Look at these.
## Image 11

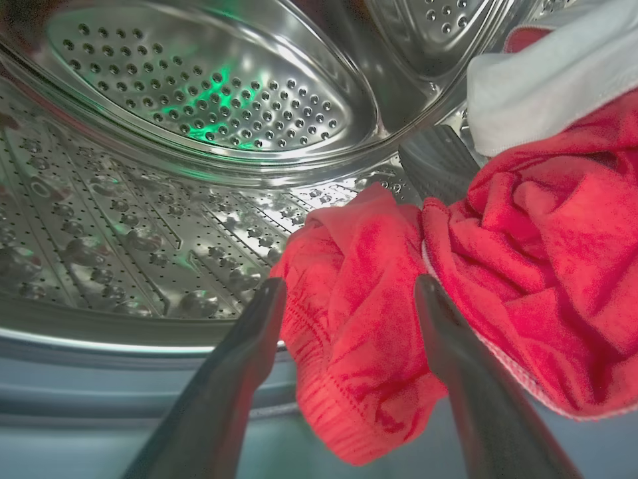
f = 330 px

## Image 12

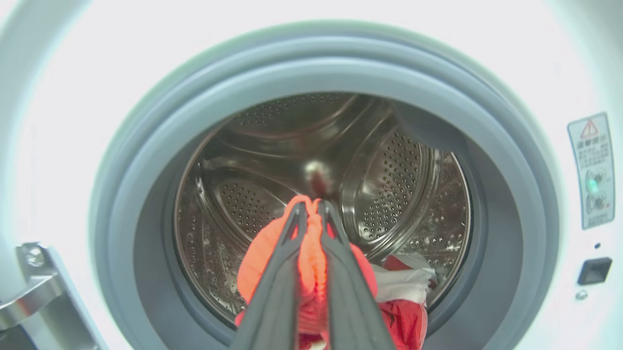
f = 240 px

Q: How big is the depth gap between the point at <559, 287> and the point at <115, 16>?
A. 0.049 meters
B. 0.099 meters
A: A. 0.049 meters
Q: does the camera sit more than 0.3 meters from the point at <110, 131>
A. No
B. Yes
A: A. No
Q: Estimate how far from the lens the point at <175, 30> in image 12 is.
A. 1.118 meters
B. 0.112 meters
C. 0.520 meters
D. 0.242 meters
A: B. 0.112 meters
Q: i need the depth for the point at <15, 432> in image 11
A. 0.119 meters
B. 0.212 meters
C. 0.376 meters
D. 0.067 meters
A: A. 0.119 meters
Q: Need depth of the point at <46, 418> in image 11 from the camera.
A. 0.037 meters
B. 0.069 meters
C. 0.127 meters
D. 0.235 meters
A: C. 0.127 meters
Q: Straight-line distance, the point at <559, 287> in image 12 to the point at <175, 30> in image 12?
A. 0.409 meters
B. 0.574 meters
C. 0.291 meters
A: C. 0.291 meters
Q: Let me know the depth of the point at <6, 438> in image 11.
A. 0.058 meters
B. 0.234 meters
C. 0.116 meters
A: C. 0.116 meters
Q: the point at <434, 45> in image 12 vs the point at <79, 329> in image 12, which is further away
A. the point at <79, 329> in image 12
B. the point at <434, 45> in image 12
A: A. the point at <79, 329> in image 12
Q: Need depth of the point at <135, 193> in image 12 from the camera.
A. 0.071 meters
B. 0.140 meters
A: B. 0.140 meters
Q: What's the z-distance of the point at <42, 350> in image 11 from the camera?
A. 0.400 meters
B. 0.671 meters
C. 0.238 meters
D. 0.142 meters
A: D. 0.142 meters
